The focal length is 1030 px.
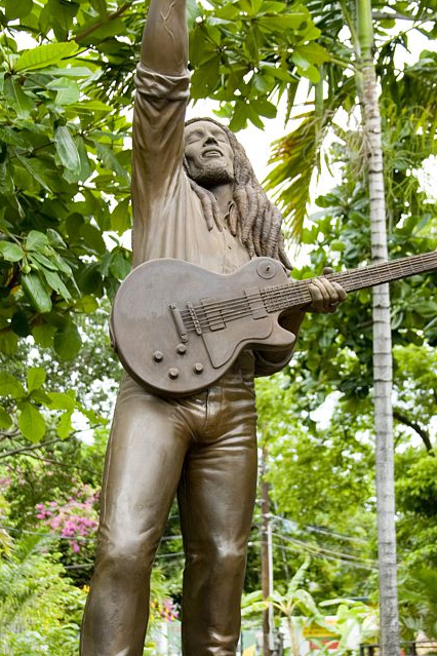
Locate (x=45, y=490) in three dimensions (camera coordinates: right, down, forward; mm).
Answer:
(-3482, 3265, 20594)

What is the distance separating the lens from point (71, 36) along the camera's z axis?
529 cm

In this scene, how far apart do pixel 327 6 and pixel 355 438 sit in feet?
45.4

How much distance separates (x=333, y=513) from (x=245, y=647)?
28.4 feet

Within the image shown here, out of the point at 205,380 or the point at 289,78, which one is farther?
the point at 289,78

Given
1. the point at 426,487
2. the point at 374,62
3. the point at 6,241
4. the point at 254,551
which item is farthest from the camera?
the point at 254,551

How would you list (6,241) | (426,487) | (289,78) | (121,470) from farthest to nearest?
(426,487) > (289,78) > (6,241) > (121,470)

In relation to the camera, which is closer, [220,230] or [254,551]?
[220,230]

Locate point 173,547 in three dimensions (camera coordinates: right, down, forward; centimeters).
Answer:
(-132, 651, 3030)

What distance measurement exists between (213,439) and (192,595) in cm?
51

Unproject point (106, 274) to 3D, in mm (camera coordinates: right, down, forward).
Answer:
(-572, -271, 5244)

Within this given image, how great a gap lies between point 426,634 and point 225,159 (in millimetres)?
12866

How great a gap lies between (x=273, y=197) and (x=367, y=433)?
1368 cm

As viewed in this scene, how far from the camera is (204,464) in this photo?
3.31 metres

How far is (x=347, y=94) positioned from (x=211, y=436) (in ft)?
18.8

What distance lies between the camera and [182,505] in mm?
3398

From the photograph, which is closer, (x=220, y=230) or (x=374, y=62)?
(x=220, y=230)

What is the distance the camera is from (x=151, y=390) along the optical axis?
3.13 meters

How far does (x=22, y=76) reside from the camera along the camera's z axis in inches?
153

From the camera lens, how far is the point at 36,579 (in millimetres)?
21279

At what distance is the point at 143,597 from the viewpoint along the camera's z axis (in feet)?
9.91

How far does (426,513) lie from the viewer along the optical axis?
2075 cm

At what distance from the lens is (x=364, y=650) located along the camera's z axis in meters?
17.4
